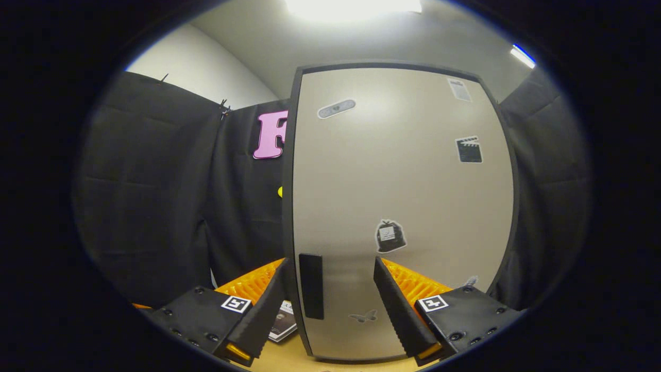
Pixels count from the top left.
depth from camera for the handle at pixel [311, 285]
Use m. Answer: I'd say 0.203 m.
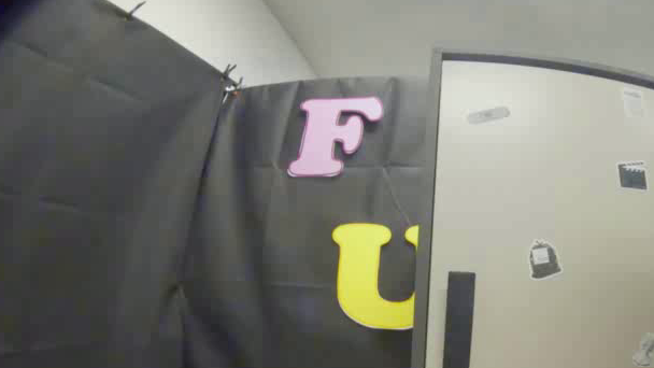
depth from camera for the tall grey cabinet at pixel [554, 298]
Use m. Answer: I'd say 0.305 m.
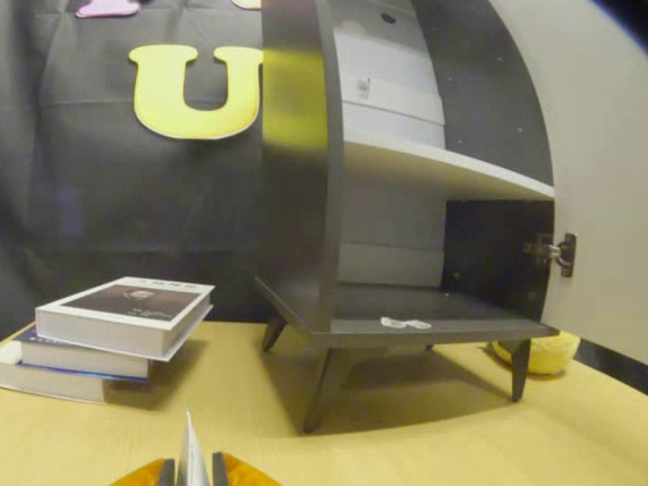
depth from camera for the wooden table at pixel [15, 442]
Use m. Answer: I'd say 0.198 m.
